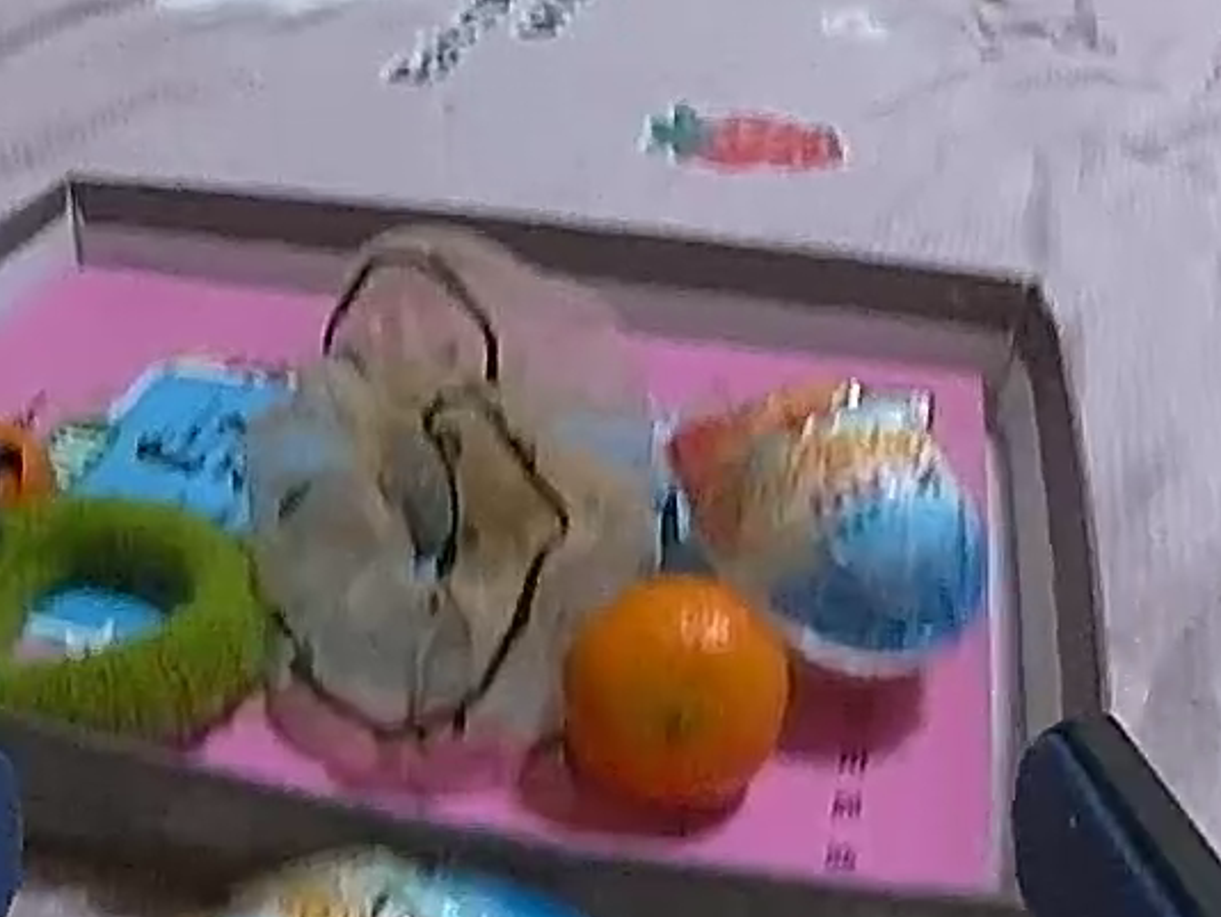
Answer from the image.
true width of the orange seen at (673, 675) (m) = 0.038
depth order the orange seen at (673, 675) vs the box - farther = orange
